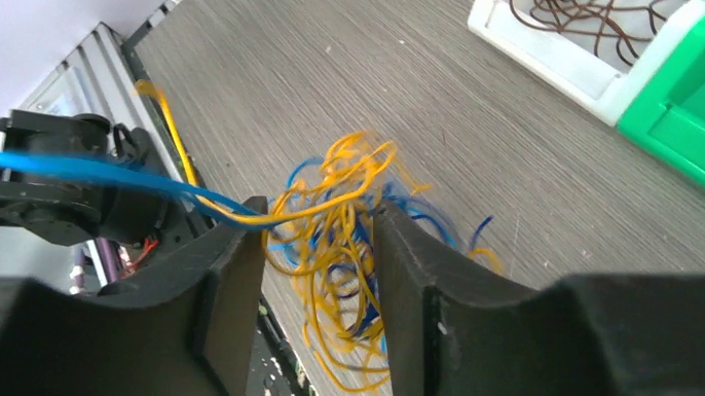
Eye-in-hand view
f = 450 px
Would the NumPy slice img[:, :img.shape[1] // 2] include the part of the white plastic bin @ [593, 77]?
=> No.
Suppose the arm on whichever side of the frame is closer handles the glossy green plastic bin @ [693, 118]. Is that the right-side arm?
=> Yes.
